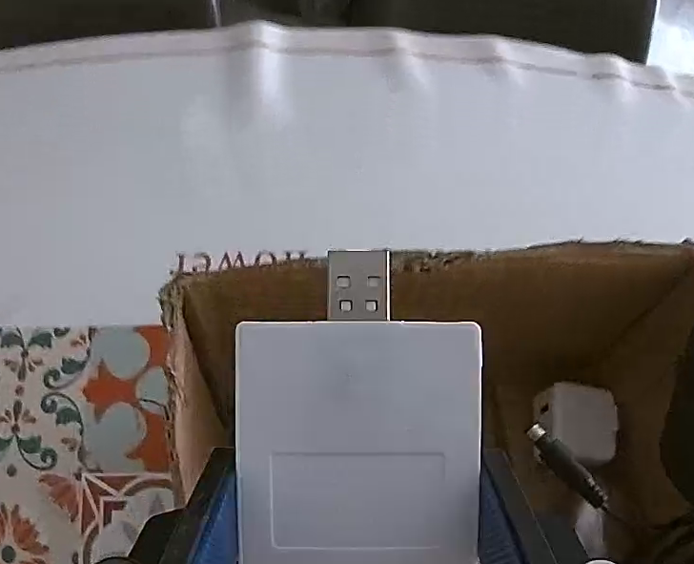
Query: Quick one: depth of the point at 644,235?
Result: About 42.8 centimetres.
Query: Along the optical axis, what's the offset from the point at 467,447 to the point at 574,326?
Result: About 17.1 centimetres further away.
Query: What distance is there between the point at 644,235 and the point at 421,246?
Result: Estimated: 19.1 centimetres.
